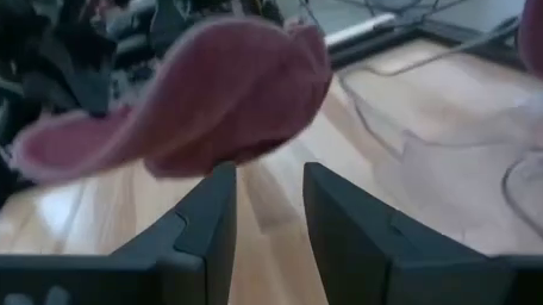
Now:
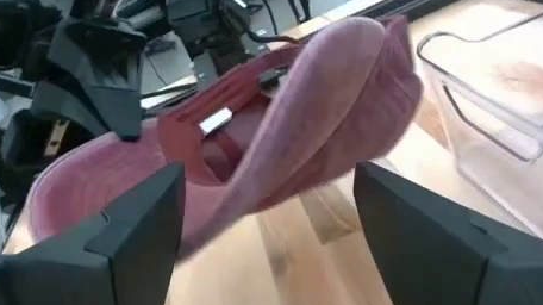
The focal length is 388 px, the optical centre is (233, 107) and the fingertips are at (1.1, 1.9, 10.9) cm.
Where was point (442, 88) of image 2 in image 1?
[354, 107]
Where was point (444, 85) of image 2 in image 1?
[356, 105]
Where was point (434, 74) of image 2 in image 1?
[351, 98]
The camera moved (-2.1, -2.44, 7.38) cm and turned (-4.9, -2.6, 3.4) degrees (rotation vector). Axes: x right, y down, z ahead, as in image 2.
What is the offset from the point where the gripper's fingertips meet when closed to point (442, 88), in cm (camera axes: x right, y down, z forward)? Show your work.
In image 1: (354, 107)
Lens distortion: small
Without the rotation = (354, 107) rotated by (4.9, 2.6, -3.4) degrees = (373, 66)
Parallax in x = 373 − 442 = -69 px
Pixels from centre = 373 − 233 = 140 px
Depth = (focal length × move right − pixels from centre × move ahead) / parallax = (388 × (-2.1) − 140 × 7.38) / (-69) = (-814.8 − 1033.2) / (-69) = -1848 / (-69) = 26.8 cm
Right of the camera = (x − centre x) × depth / focal length = (442 − 233) × 26.8 / 388 = 14.4 cm
Down from the camera = (y − centre y) × depth / focal length = (88 − 107) × 26.8 / 388 = -1.3 cm
Offset = (right, down, depth) − fingertips = (14.4, -1.3, 26.8) − (1.1, 1.9, 10.9) = (13.3, -3.2, 15.9) cm
Between the fingers? no
